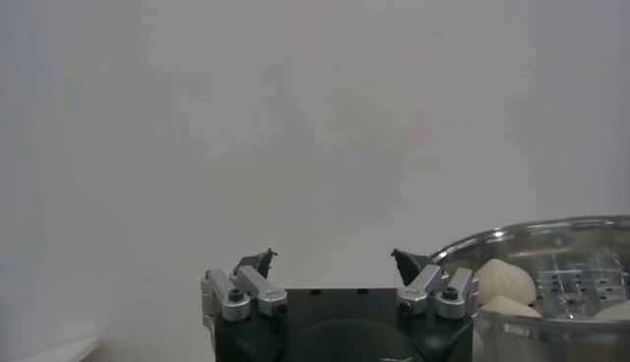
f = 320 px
**How far from point [452, 195] is the steamer located at [551, 246]?
A: 43 cm
B: 26 cm**
B

**Point [161, 150] is further than the steamer located at [551, 246] by how much?
A: 20 cm
B: 12 cm**
A

**Tell me how far into the scene point [346, 284] sits, measured from the camera.
A: 228 cm
B: 70 cm
C: 126 cm**
B

**From this vantage point, how far off is point [521, 103]?
A: 34 cm
B: 69 cm**
B

**Please compute the straight-line distance between point [104, 189] and point [161, 150].
A: 9 cm
B: 3 cm
C: 14 cm
D: 5 cm**
C

**Please tell me the depth of point [452, 195] as seen from the camera.
A: 70 cm
B: 48 cm**
A

